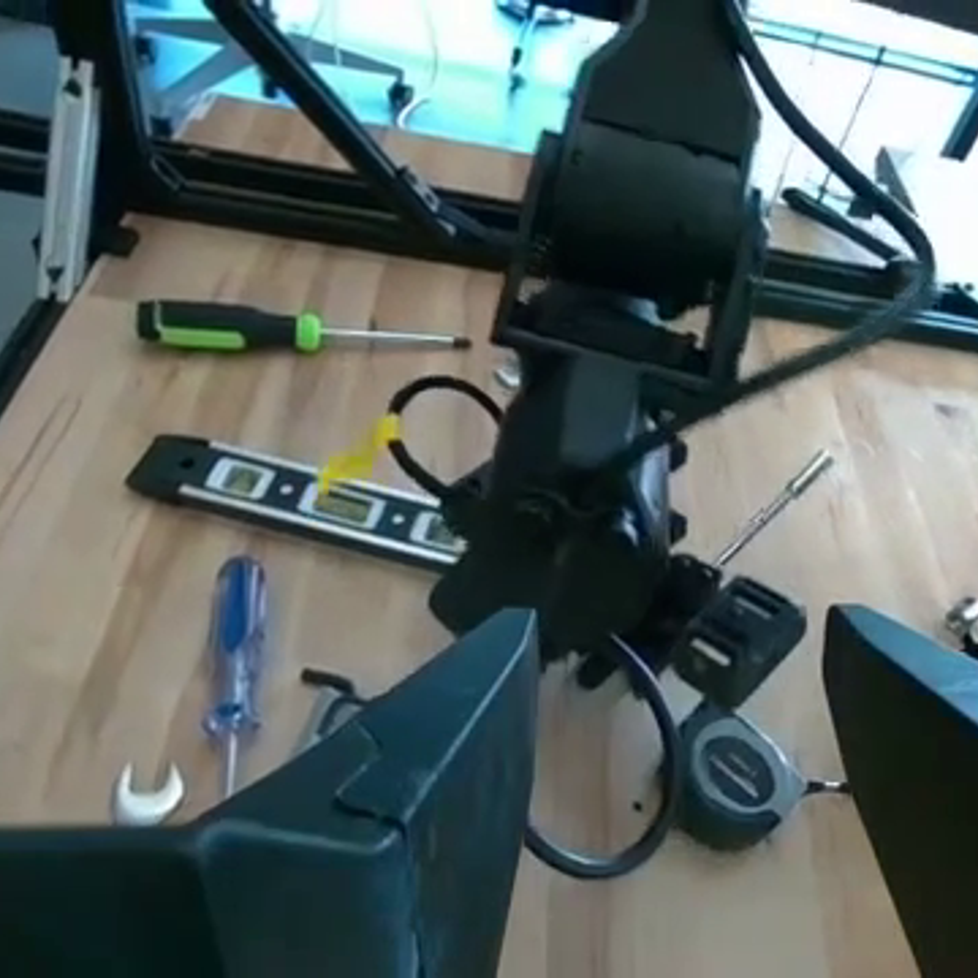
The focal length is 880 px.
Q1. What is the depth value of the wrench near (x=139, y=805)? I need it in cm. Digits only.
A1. 37.6

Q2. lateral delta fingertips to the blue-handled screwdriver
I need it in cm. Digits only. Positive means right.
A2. -19.1

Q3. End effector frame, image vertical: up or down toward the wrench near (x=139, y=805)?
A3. down

